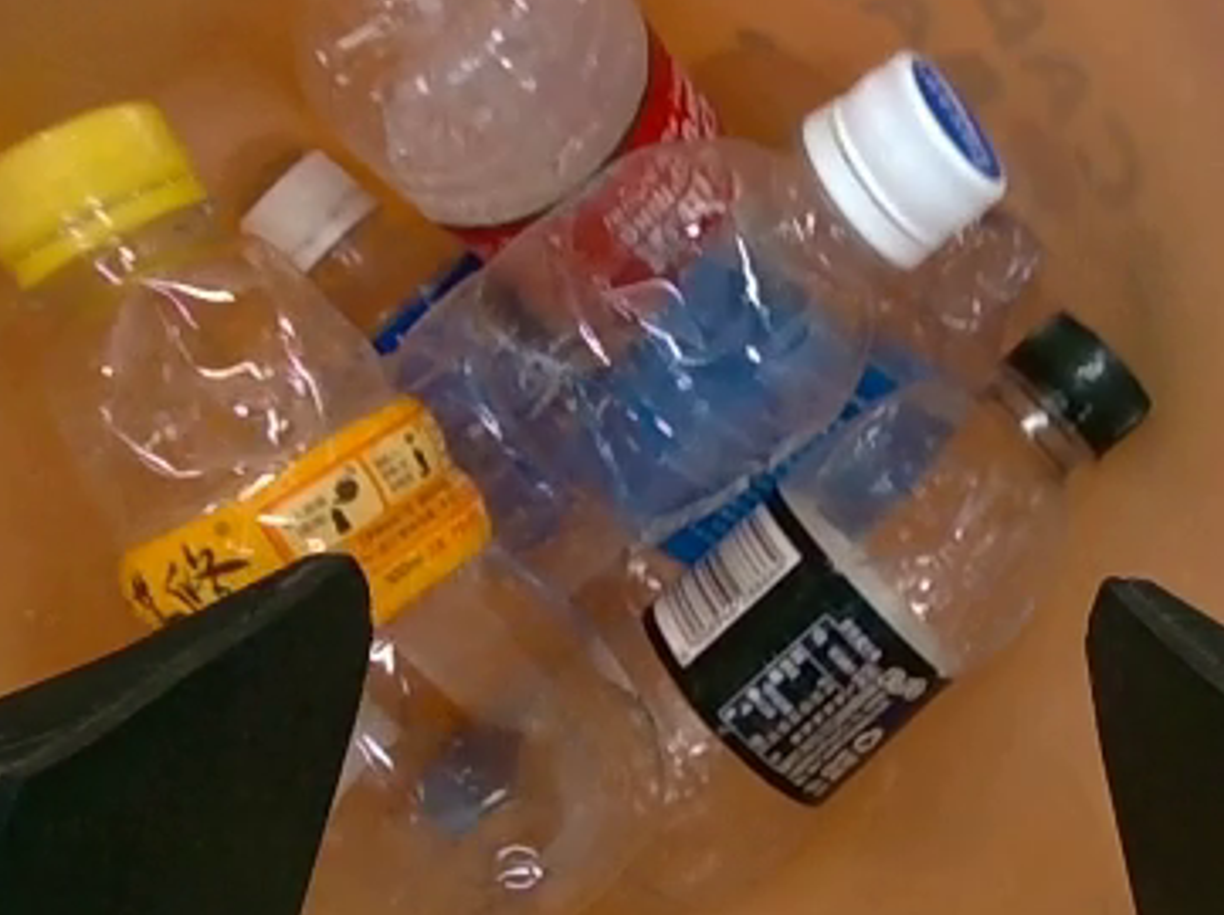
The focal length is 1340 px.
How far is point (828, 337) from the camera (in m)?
0.237
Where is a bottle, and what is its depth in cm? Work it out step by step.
Position in the image: (245, 442)
Edge pixels: (153, 623), (439, 434)
Size in the image = sqrt((439 - 153)^2 + (623 - 434)^2) = 343 px
Real size ≈ 5.0 cm
Depth = focal length * real size / size in the image = 1340 * 5.0 / 343 = 19.5 cm
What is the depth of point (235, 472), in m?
0.194
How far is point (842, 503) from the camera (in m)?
0.270
